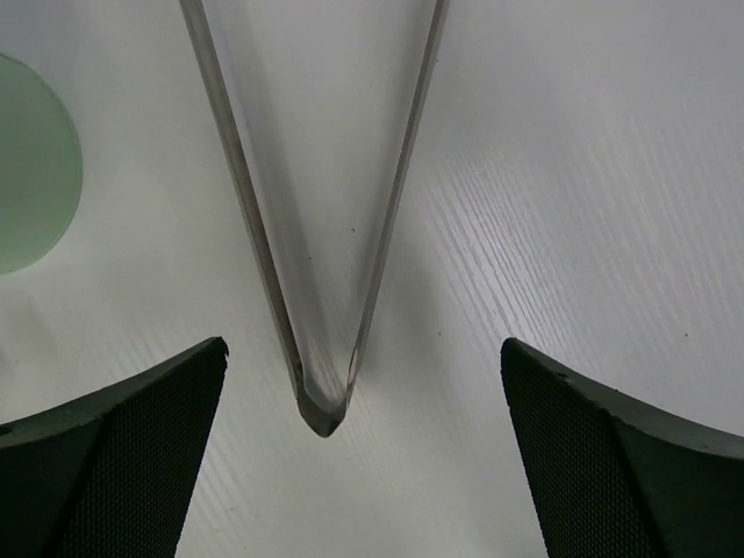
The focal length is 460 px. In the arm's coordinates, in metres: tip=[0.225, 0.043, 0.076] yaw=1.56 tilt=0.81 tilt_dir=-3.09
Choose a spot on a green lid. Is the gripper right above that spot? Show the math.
Green lid: pixel (40, 145)
Going straight down, the gripper lands at: (369, 318)
Offset right in the image ≈ -0.134 m
Offset up in the image ≈ 0.072 m
Image right, in the arm's axes = (cos(yaw), sin(yaw)) = (cos(1.56), sin(1.56)) = (0.011, 1.000)
Image up, in the arm's axes = (-sin(yaw), cos(yaw)) = (-1.000, 0.011)
Move = offset right · image right + offset up · image up = -0.134 · (0.011, 1.000) + 0.072 · (-1.000, 0.011) = (-0.073, -0.133) m
Target = tip + move = (0.225, 0.043) + (-0.073, -0.133) = (0.152, -0.090) m
Distance to move = √((-0.073)² + (-0.133)²) = 0.152 m
Lined up (within 0.02 m)? 0.152 ≥ 0.02, so no
